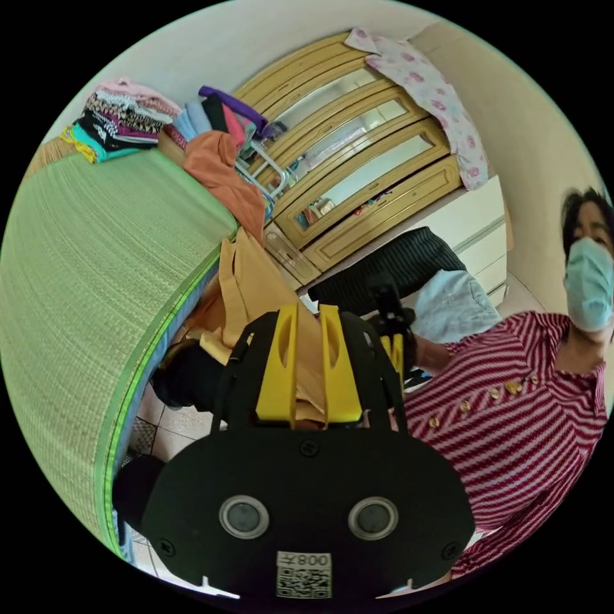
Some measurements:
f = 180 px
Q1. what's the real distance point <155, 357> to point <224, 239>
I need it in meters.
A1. I get 0.429m.

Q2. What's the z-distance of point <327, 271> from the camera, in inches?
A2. 66.7in.

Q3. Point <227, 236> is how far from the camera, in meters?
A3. The camera is 0.567m from point <227, 236>.

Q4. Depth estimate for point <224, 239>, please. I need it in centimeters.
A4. Somewhere near 53.2cm.

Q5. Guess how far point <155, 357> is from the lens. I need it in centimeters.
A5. Point <155, 357> sits about 25.4cm away.

